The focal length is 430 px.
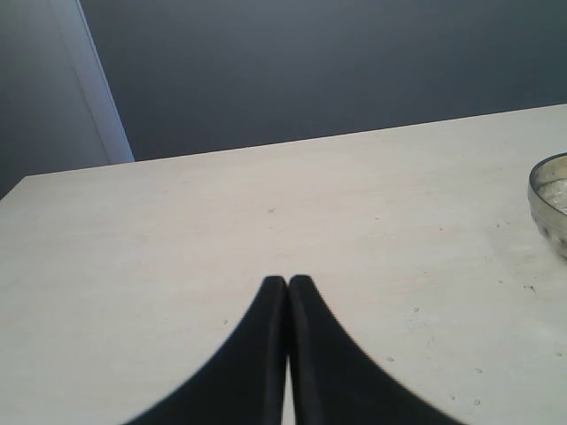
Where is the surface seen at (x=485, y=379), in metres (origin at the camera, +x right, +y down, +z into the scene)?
(0.140, 0.129, 0.305)

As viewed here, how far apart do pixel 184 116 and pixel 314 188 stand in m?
0.536

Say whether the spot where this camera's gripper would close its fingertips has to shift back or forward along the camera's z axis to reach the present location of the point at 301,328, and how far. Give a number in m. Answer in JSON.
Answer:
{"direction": "back", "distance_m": 0.030}

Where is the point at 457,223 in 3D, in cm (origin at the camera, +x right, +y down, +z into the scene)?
(18.6, 3.3, 46.5)

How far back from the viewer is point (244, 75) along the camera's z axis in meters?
0.960

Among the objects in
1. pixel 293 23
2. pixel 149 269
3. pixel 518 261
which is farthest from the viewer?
pixel 293 23

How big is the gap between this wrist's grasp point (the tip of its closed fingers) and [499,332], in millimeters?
284

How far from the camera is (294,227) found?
498mm

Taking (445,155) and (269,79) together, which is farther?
(269,79)

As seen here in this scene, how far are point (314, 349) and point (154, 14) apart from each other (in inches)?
36.87

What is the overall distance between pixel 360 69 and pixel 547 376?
2.522 feet

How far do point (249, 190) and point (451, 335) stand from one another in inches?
12.91

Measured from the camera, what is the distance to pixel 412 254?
1.411 feet

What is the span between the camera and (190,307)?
40.8cm

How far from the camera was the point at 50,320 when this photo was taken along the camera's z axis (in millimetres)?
420

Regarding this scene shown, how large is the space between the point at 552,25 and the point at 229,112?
70.8 cm

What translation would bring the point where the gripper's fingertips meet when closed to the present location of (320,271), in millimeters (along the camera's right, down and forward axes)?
(36, 45, 306)

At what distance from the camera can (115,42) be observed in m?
0.913

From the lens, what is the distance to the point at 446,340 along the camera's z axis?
33.8 centimetres

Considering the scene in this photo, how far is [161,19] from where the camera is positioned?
2.933 ft

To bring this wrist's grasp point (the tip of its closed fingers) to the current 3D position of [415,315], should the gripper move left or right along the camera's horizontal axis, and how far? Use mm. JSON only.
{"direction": "right", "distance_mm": 108}

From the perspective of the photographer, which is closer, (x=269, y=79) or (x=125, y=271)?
(x=125, y=271)

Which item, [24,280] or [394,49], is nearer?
[24,280]

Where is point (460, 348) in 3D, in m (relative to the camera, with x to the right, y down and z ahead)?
(0.133, 0.116, 0.329)

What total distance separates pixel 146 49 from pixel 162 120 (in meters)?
0.160

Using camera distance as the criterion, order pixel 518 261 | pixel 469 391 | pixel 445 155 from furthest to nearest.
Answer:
pixel 445 155 > pixel 518 261 > pixel 469 391

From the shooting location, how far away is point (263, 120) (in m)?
1.017
